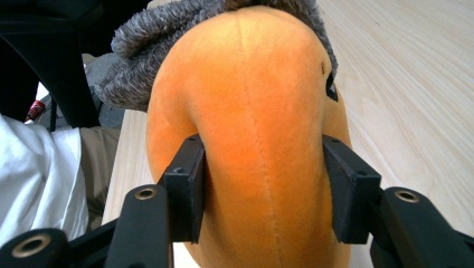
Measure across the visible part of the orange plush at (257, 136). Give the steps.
True size ≈ 10.0 cm
Opposite edges: (146, 138), (348, 136)
Apparent size = √((348 − 146)² + (138 − 136)²) = 202 px
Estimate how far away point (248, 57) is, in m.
0.080
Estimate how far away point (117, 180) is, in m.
0.207
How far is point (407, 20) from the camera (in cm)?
34.2
